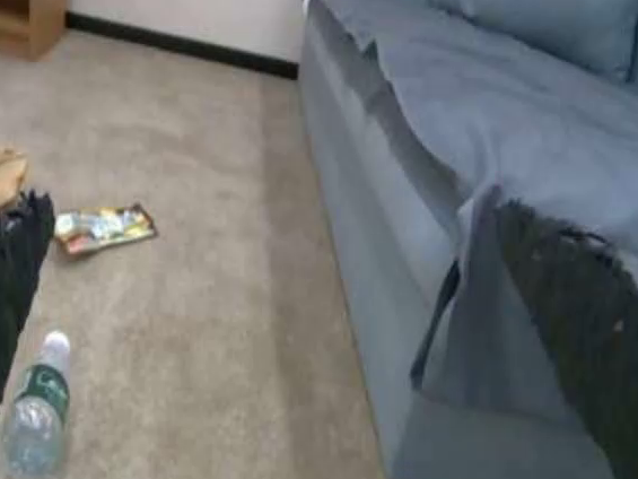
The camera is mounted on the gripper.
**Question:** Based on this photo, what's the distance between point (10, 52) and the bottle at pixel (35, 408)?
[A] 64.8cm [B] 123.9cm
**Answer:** B

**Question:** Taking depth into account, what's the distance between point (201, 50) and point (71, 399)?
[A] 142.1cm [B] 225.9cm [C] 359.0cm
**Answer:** A

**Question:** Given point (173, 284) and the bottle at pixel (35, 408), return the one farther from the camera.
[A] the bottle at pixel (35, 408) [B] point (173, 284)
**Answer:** B

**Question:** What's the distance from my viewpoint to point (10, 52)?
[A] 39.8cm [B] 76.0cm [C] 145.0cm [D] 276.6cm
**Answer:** C

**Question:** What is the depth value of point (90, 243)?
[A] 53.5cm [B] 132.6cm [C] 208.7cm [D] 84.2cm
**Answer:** D

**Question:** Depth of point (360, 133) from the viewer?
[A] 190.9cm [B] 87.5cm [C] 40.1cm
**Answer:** B

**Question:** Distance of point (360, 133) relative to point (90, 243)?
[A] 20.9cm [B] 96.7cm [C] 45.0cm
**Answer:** C

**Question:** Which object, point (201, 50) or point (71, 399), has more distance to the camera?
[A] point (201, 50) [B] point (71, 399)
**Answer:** A

